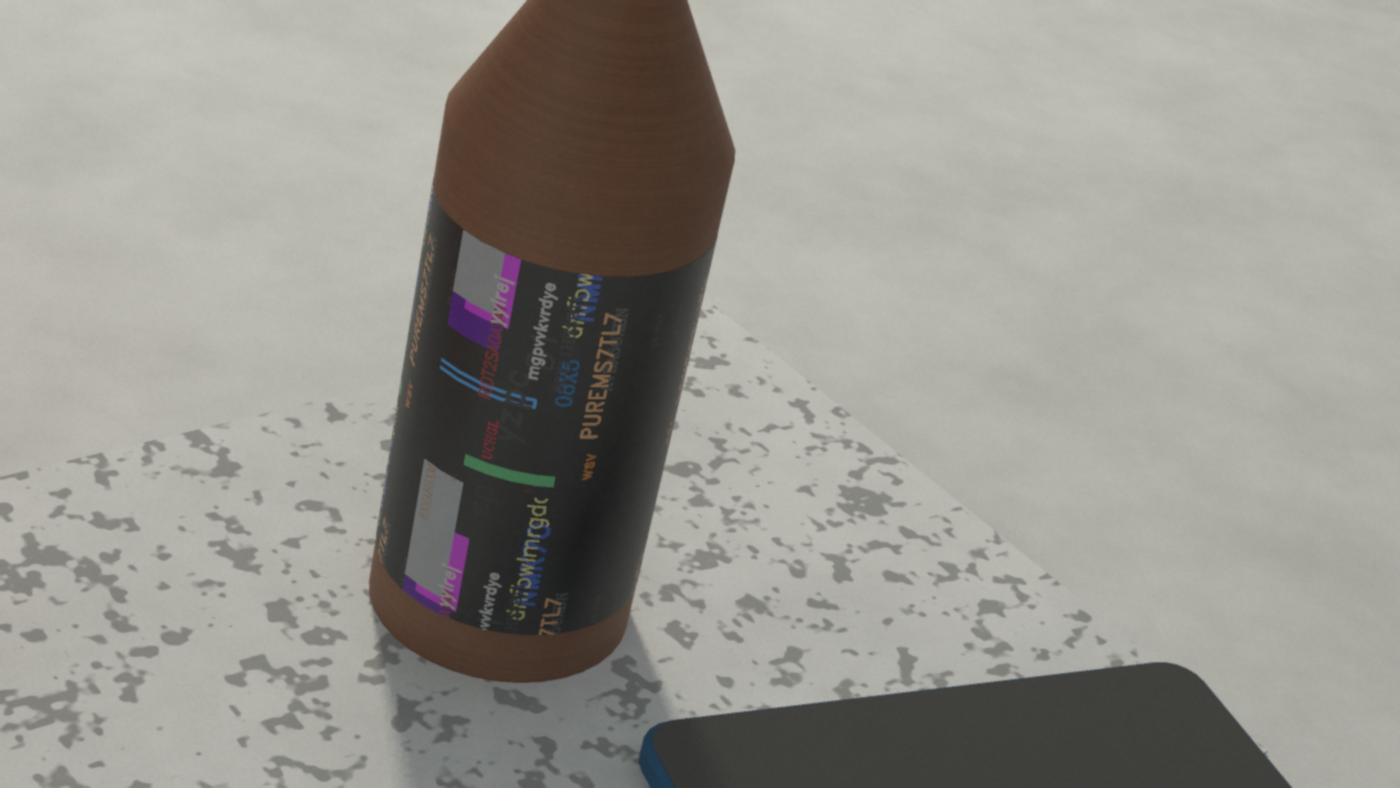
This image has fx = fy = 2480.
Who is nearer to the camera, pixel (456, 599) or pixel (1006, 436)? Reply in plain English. Pixel (456, 599) sits closer.
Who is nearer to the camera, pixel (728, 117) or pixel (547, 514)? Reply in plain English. Pixel (547, 514) sits closer.
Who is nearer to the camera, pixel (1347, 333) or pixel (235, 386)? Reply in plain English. Pixel (235, 386) sits closer.
